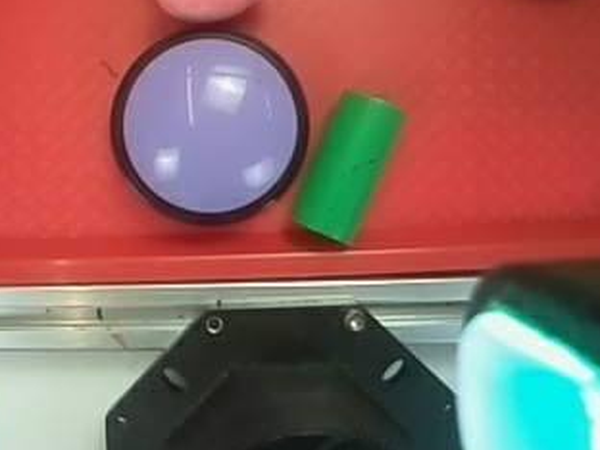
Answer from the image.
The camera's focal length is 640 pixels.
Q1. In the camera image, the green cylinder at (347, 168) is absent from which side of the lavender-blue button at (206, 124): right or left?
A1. left

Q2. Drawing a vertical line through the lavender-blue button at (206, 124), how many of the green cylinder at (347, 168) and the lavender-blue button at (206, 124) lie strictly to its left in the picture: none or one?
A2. none

